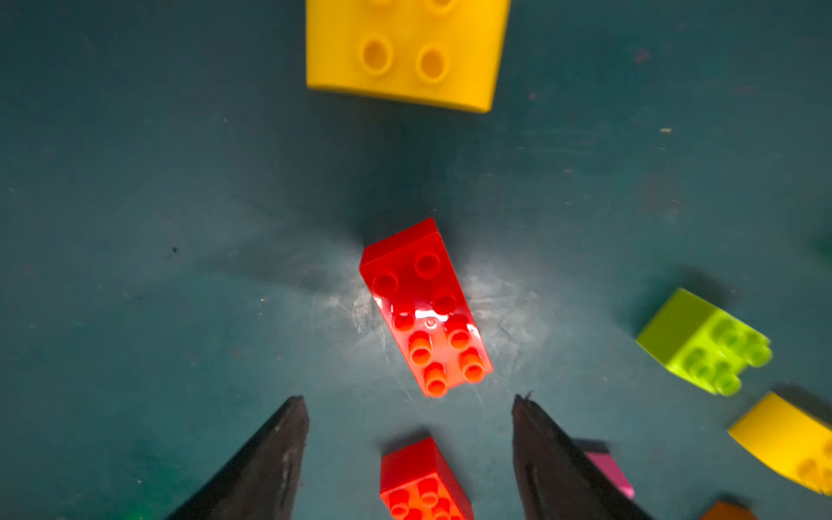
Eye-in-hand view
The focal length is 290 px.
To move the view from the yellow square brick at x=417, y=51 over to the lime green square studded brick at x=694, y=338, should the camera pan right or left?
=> right
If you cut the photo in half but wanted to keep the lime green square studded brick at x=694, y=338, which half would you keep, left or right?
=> right
